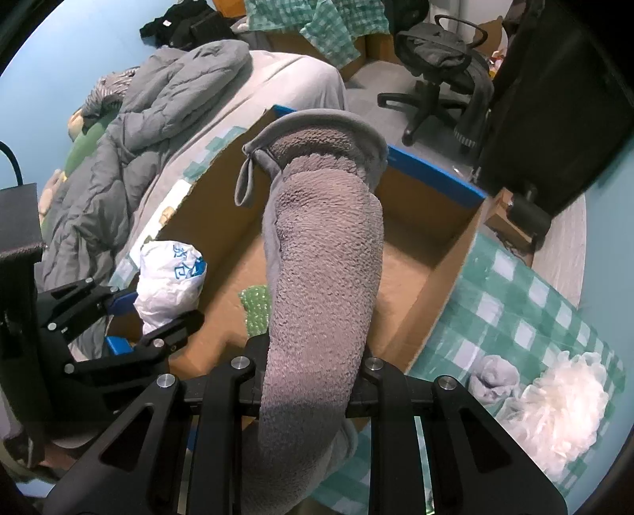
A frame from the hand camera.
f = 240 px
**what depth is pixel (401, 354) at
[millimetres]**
162

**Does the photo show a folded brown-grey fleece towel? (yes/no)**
Yes

